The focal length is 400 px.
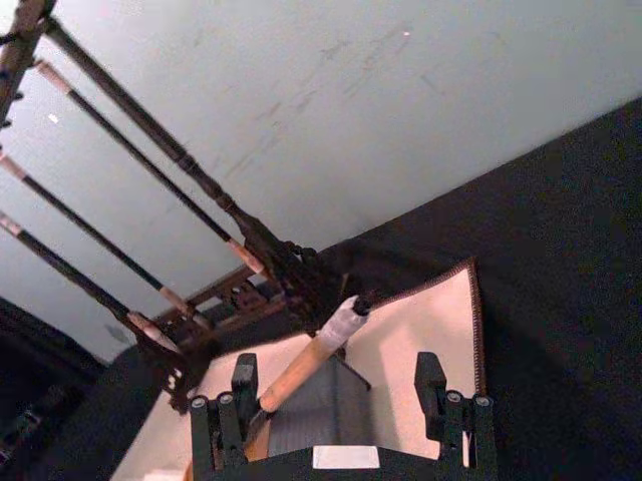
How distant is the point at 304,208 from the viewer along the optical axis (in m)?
0.50

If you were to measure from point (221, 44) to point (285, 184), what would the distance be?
0.551 ft

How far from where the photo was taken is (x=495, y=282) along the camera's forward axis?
277 mm

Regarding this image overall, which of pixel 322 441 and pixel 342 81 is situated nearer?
pixel 322 441

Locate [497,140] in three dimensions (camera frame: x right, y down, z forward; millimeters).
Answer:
(171, -96, 376)

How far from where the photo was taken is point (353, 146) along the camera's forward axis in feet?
1.39

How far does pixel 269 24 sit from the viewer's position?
36.2 cm

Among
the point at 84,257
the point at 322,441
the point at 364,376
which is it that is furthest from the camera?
the point at 84,257

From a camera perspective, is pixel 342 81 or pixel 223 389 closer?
pixel 342 81

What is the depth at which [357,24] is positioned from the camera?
34.3 cm

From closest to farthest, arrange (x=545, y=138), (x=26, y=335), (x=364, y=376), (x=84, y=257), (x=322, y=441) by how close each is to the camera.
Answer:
(x=322, y=441) < (x=364, y=376) < (x=545, y=138) < (x=84, y=257) < (x=26, y=335)

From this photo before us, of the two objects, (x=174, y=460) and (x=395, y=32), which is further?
(x=174, y=460)

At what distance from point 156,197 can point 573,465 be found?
546mm

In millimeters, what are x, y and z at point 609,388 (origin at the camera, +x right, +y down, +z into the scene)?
(137, 69, 184)

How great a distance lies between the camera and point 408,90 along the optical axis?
0.37 m

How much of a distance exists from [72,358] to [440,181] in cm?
103.7

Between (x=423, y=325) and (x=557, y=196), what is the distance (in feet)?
0.46

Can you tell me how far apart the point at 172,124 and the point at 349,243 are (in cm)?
25.6

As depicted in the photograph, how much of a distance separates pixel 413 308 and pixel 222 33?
0.31m

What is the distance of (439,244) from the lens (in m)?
0.36

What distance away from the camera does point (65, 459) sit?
2.261 feet

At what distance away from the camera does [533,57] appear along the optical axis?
323 mm

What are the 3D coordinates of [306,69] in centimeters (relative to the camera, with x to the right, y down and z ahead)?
(-1.2, -16.6, 38.1)
